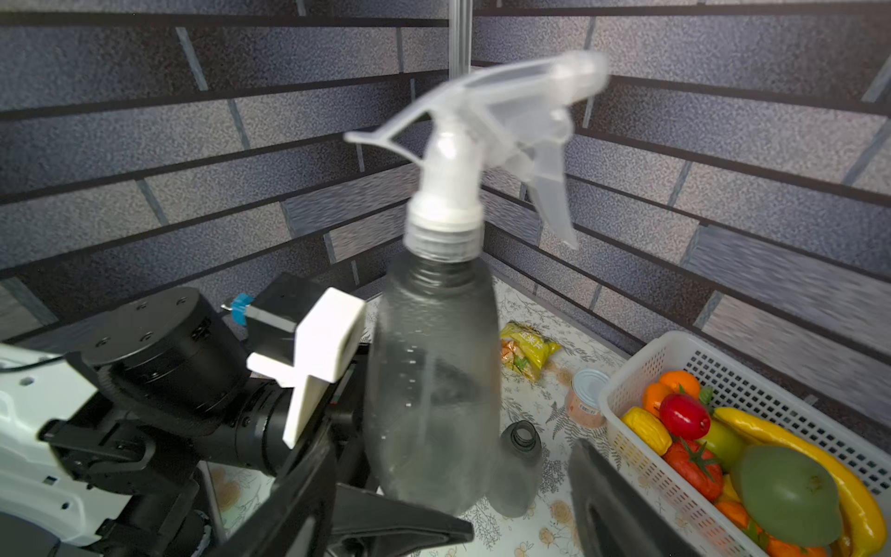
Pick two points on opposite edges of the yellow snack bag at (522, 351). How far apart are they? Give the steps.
Actual size ≈ 9.6 cm
Opposite edges: (512, 369), (536, 330)
Apparent size = sqrt((536 - 512)^2 + (369 - 330)^2) = 46 px
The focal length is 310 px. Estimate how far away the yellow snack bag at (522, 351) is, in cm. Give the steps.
Depth = focal length * actual size / apparent size = 310 * 9.6 / 46 = 64.7 cm
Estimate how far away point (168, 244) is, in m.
0.516
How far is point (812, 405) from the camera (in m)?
0.496
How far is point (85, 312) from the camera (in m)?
0.484
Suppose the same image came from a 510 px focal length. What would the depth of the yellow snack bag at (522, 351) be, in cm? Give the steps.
Depth = focal length * actual size / apparent size = 510 * 9.6 / 46 = 106.4 cm
